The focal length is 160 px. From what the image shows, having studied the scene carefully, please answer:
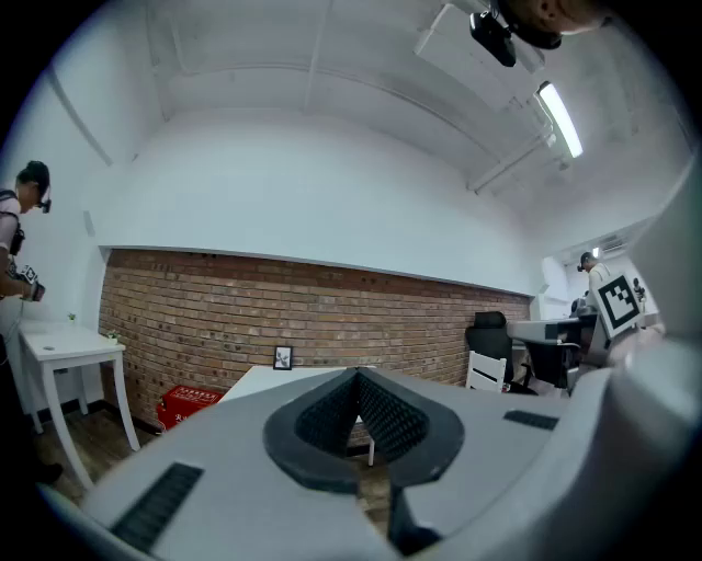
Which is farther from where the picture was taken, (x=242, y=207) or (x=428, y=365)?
(x=428, y=365)

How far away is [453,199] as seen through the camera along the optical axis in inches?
62.57

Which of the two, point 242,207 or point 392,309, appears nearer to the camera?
point 242,207

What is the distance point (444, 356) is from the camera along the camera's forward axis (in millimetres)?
1284

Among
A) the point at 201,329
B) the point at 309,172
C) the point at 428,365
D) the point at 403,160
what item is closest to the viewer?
the point at 201,329

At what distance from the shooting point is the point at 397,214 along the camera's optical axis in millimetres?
1264

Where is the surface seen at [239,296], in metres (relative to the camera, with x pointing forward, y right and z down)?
(0.935, -0.721, 0.092)

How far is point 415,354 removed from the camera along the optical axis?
1.203m

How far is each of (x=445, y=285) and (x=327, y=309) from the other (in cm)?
112.1

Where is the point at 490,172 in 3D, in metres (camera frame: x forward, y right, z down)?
(1.429, 1.675, -1.332)

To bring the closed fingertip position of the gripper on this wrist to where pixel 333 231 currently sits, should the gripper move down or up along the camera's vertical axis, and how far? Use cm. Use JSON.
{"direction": "up", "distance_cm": 38.8}

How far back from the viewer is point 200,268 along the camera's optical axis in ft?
2.886

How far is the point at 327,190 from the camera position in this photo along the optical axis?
1.120 m

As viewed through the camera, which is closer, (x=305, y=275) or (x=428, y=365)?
(x=305, y=275)

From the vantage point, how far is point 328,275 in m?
1.139

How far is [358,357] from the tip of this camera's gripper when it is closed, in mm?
1072

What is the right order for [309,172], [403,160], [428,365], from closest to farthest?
[309,172], [428,365], [403,160]

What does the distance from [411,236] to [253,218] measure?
3.787 ft

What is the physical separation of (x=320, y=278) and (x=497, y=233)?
7.878 ft

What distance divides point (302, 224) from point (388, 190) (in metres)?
0.816

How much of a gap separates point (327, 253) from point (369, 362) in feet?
2.605

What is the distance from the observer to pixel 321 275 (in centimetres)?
112.5

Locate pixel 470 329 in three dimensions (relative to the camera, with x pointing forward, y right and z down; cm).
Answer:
(140.4, 116.2, 47.0)

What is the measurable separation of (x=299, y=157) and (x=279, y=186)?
14.40 inches

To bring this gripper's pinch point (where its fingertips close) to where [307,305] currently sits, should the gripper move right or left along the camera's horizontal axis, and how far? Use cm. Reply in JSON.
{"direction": "left", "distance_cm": 30.2}

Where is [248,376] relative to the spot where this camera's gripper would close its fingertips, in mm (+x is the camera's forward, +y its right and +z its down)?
(584, -539, 430)

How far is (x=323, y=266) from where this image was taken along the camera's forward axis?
114.1 cm
